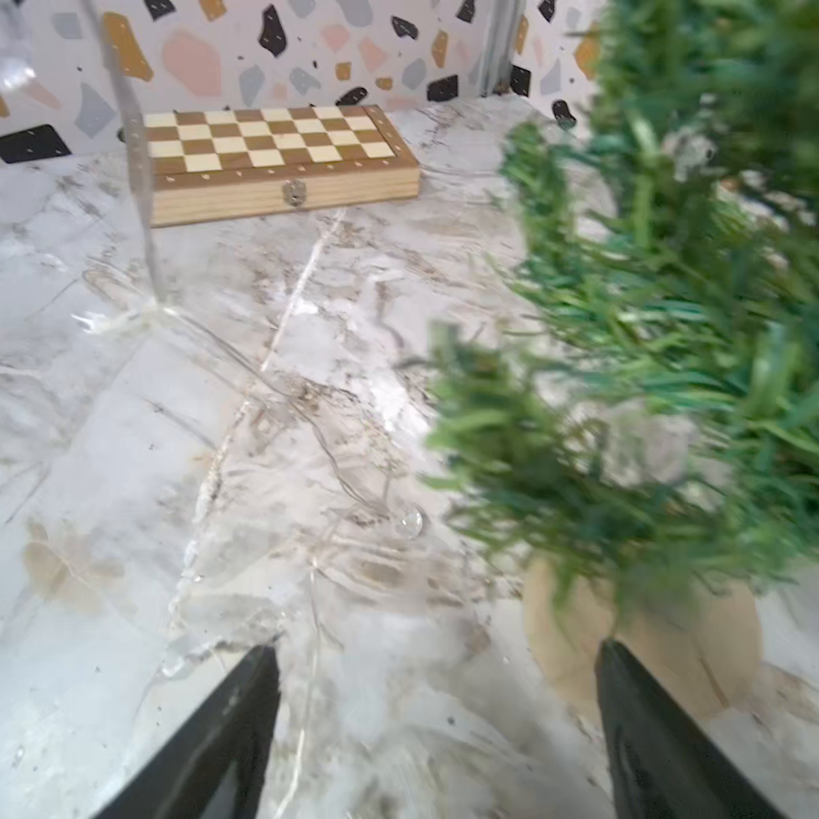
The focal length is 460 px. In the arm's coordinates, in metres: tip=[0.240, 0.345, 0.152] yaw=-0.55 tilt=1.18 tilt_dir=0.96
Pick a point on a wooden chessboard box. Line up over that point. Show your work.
Wooden chessboard box: at (272, 160)
Spot straight below the gripper: (396, 752)
Offset right in the image ≈ -0.136 m
Offset up in the image ≈ 0.385 m
Image right, in the arm's axes = (cos(yaw), sin(yaw)) = (cos(-0.55), sin(-0.55)) = (0.853, -0.523)
Image up, in the arm's axes = (-sin(yaw), cos(yaw)) = (0.523, 0.853)
Move = offset right · image right + offset up · image up = -0.136 · (0.853, -0.523) + 0.385 · (0.523, 0.853) = (0.085, 0.400) m
New position = tip + move = (0.240, 0.345) + (0.085, 0.400) = (0.325, 0.745) m
Length of the move = √(0.085² + 0.400²) = 0.409 m
Lined up before the move (within 0.02 m)? 0.409 ≥ 0.02, so no
